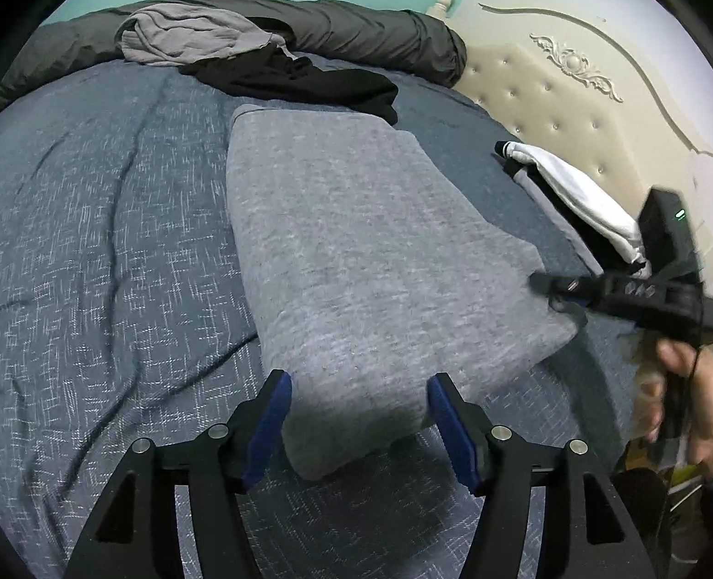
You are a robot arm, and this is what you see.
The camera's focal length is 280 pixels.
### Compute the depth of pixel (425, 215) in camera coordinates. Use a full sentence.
As far as I can tell, pixel (425, 215) is 0.218 metres from the camera.

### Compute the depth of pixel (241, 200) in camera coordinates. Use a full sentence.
As far as I can tell, pixel (241, 200) is 0.181 metres from the camera.

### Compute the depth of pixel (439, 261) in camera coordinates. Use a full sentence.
As far as I can tell, pixel (439, 261) is 0.188 metres from the camera.

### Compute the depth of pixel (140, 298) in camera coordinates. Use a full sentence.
As far as I can tell, pixel (140, 298) is 0.143 metres from the camera.

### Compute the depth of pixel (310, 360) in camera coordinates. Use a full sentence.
As far as I can tell, pixel (310, 360) is 0.119 metres from the camera.

